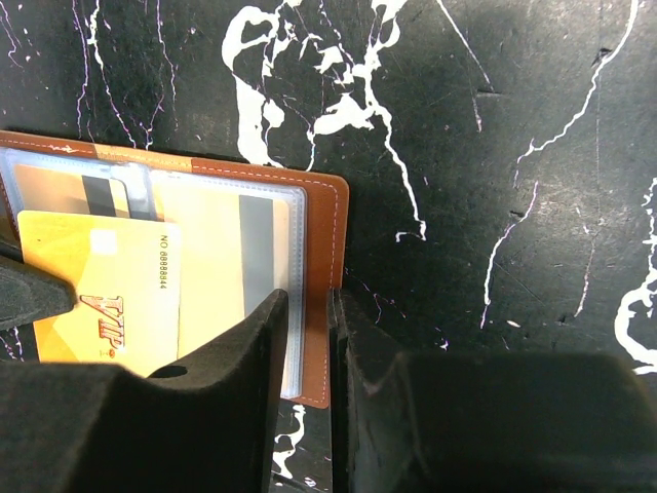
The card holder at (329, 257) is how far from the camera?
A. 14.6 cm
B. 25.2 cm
A.

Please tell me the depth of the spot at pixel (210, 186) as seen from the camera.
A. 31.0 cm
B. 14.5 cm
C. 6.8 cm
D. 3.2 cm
B.

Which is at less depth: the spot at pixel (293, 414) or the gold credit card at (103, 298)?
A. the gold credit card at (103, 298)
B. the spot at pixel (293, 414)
A.

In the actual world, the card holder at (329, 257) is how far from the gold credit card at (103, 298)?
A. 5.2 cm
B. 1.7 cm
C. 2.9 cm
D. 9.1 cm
D.

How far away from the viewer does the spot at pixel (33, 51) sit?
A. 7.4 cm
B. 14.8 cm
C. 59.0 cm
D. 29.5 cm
B.

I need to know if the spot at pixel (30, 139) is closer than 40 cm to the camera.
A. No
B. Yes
B.

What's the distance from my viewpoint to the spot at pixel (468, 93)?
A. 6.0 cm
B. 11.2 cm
B.

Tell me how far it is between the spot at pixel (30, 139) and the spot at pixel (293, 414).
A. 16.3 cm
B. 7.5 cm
A.

